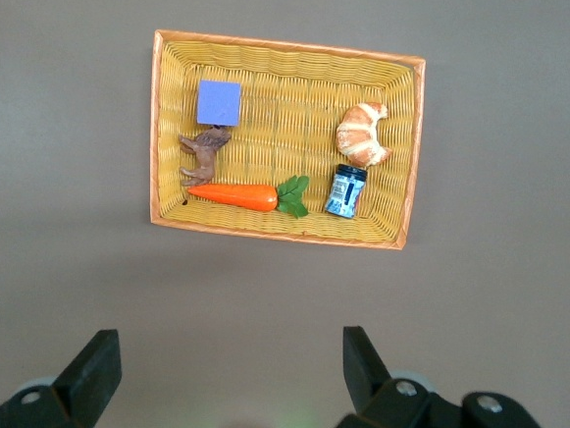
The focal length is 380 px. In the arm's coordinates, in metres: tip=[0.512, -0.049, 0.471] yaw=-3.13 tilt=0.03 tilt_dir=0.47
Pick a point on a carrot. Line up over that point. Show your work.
Carrot: at (259, 197)
Spot straight below the gripper: (256, 196)
Offset right in the image ≈ 0.005 m
Offset up in the image ≈ -0.001 m
Image right, in the arm's axes = (cos(yaw), sin(yaw)) = (cos(-3.13), sin(-3.13)) = (-1.000, -0.012)
Image up, in the arm's axes = (-sin(yaw), cos(yaw)) = (0.012, -1.000)
Move = offset right × image right + offset up × image up = 0.005 × (-1.000, -0.012) + (-0.001) × (0.012, -1.000) = (-0.005, 0.001) m
New position = tip + move = (0.512, -0.049) + (-0.005, 0.001) = (0.507, -0.048) m
Length of the move = √((-0.005)² + 0.001²) = 0.005 m
Already lined up (within 0.02 m)? 0.005 < 0.02, so yes
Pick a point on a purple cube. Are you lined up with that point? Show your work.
Purple cube: at (220, 97)
Spot straight below the gripper: (256, 196)
Offset right in the image ≈ -0.049 m
Offset up in the image ≈ 0.149 m
Image right, in the arm's axes = (cos(yaw), sin(yaw)) = (cos(-3.13), sin(-3.13)) = (-1.000, -0.012)
Image up, in the arm's axes = (-sin(yaw), cos(yaw)) = (0.012, -1.000)
Move = offset right × image right + offset up × image up = -0.049 × (-1.000, -0.012) + 0.149 × (0.012, -1.000) = (0.051, -0.148) m
New position = tip + move = (0.512, -0.049) + (0.051, -0.148) = (0.563, -0.197) m
Length of the move = √(0.051² + (-0.148)²) = 0.157 m
Lined up (within 0.02 m)? 0.157 ≥ 0.02, so no
